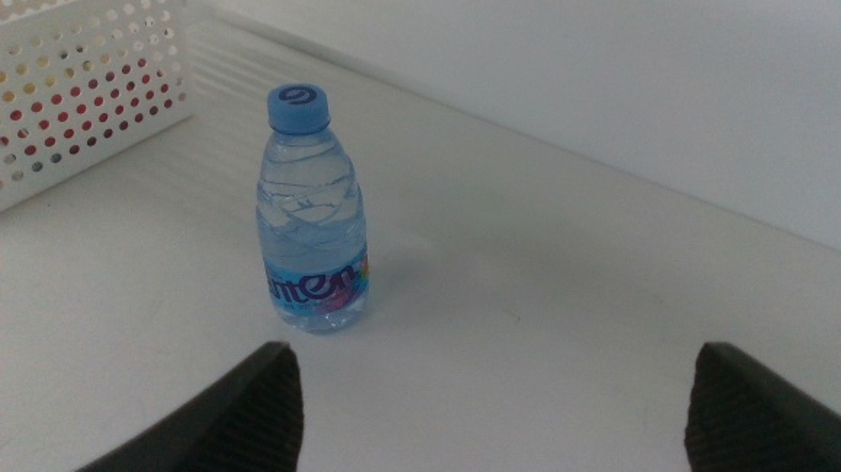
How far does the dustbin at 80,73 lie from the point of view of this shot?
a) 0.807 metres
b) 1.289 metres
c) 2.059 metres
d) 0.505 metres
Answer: d
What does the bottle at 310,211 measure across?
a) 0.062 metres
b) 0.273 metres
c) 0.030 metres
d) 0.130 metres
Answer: a
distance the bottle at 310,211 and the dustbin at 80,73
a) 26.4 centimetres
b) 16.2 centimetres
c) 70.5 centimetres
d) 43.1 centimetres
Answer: a
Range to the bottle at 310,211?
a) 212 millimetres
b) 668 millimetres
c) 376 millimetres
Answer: c
